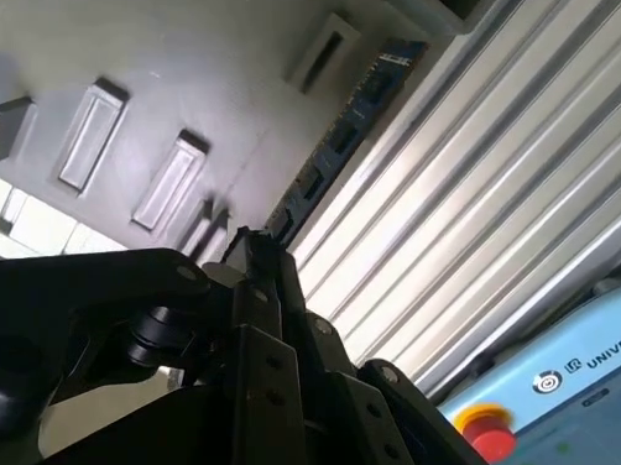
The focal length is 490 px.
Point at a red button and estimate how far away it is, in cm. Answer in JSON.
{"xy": [489, 439], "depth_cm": 29.8}
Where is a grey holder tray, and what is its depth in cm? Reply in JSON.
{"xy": [161, 66], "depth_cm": 23.7}
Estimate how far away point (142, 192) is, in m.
0.265
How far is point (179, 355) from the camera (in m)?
0.109
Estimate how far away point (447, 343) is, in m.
0.325
